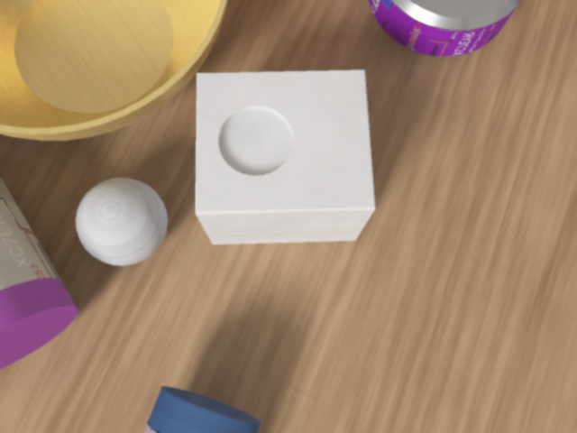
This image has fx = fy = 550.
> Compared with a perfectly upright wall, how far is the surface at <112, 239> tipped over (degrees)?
Around 53°
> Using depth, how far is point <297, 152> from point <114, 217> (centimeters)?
Around 8.8 cm
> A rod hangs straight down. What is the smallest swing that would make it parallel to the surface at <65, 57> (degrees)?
Around 90°
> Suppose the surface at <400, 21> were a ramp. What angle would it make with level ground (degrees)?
Around 90°
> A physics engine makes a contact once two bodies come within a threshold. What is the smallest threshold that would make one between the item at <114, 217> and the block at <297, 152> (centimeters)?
Around 2.0 cm
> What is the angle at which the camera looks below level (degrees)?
Around 75°
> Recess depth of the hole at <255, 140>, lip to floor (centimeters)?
Around 0.4 cm
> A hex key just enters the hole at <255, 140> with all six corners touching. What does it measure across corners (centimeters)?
Around 3.2 cm
